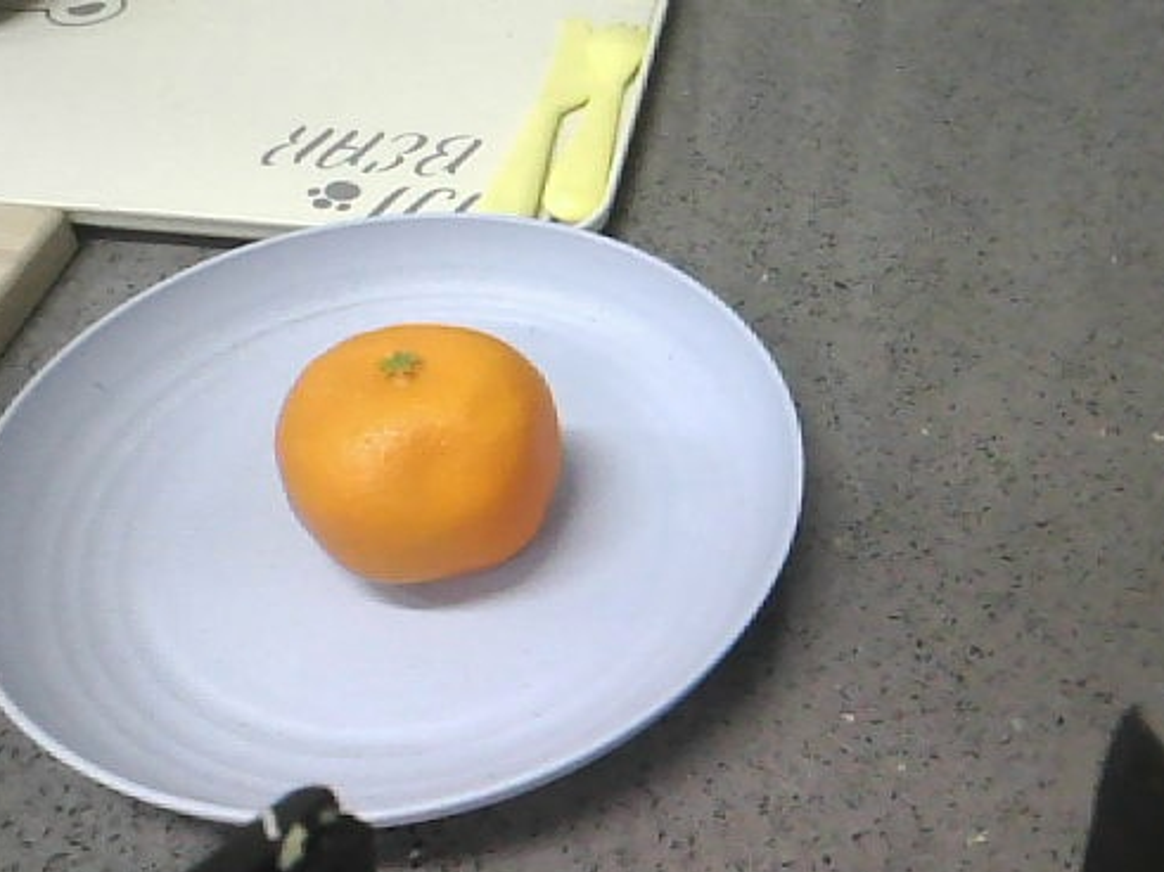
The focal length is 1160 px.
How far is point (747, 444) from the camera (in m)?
0.348
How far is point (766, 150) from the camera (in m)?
0.479
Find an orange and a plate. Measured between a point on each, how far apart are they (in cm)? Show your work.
Orange: pixel (418, 427), depth ~ 30.3 cm
Plate: pixel (155, 622), depth ~ 32.6 cm
Offset in the image plane ~ 9.4 cm
Depth offset = 32.6 - 30.3 = 2.3 cm
Distance = sqrt(offset in the image plane**2 + depth offset**2) = sqrt(9.4**2 + 2.3**2) = 9.7 cm
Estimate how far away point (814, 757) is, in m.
0.297
